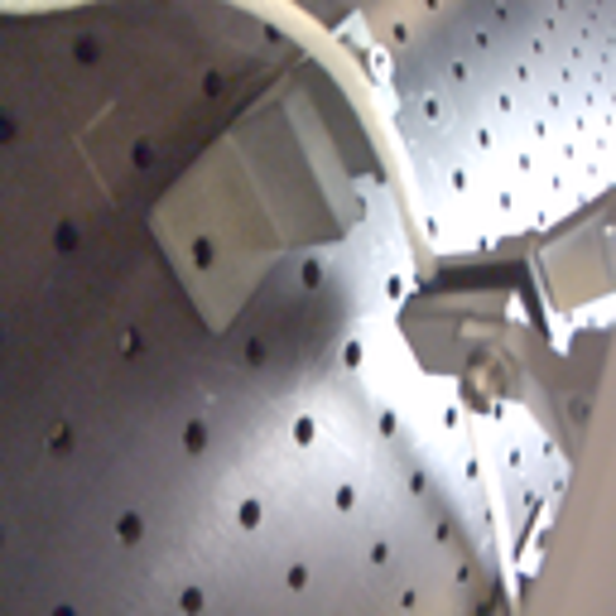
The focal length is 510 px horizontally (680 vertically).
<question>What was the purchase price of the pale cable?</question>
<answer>The photo cannot show that.</answer>
<question>Can you tell how far the spot at (x=252, y=204) is from the camera in mm? No need to be exact. Leave out the unit.</question>
<answer>130</answer>
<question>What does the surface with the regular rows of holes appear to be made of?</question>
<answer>It appears to be made of metal.</answer>
<question>What's the z-distance of the surface at (x=377, y=565) from the camera in mm? No need to be exact. Leave out the unit.</question>
<answer>164</answer>
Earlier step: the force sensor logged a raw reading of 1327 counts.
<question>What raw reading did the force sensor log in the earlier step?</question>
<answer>The force sensor logged a raw reading of 1327 counts.</answer>
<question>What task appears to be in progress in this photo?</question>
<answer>The task cannot be determined with certainty, although a device appears to be positioned near a grey angled block.</answer>
